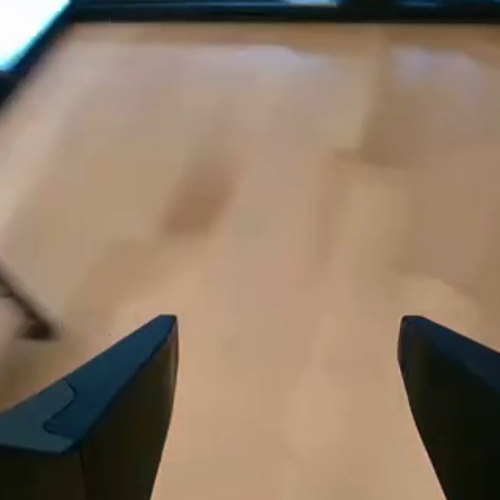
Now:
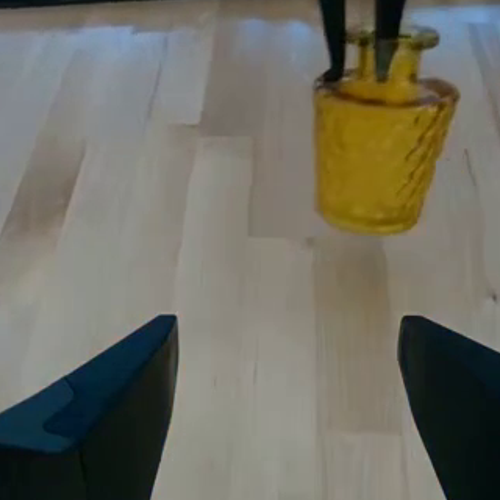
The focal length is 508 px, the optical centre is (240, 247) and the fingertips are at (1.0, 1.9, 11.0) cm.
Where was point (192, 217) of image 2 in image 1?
[343, 245]
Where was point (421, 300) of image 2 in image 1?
out of view
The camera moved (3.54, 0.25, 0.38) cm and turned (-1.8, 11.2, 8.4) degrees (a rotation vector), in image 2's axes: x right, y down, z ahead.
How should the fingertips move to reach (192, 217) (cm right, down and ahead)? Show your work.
Match in image 1: (343, 245)
Lens distortion: small
Without the rotation = (343, 245) rotated by (1.8, -11.2, -8.4) degrees = (240, 222)
Shift in x = 240 - 192 = 48 px
Pixels from centre = 240 - 240 = 0 px
Depth = (focal length * move right - pixels from centre * move ahead) / shift = (508 * 3.54 - 0 * 0.38) / 48 = (1798.32 - 0) / 48 = 1798.32 / 48 = 37.5 cm
Right of the camera = (x - centre x) * depth / focal length = (192 - 240) * 37.5 / 508 = -3.5 cm
Down from the camera = (y - centre y) * depth / focal length = (217 - 247) * 37.5 / 508 = -2.2 cm
From the fingertips = (right, down, depth) - fingertips = (-3.5, -2.2, 37.5) - (1.0, 1.9, 11.0) = (-4.5, -4.1, 26.5) cm
Between the fingers? no
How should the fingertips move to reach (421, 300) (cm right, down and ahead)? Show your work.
Match in image 1: out of view, so can't triangulate
Depth by eye: about 32.0 cm
Right of the camera = (x - centre x) * depth / focal length = (421 - 240) * 32.0 / 508 = 11.4 cm
Down from the camera = (y - centre y) * depth / focal length = (300 - 247) * 32.0 / 508 = 3.3 cm
From the fingertips = (right, down, depth) - fingertips = (11.4, 3.3, 32.0) - (1.0, 1.9, 11.0) = (10.4, 1.4, 21.0) cm
Between the fingers? no
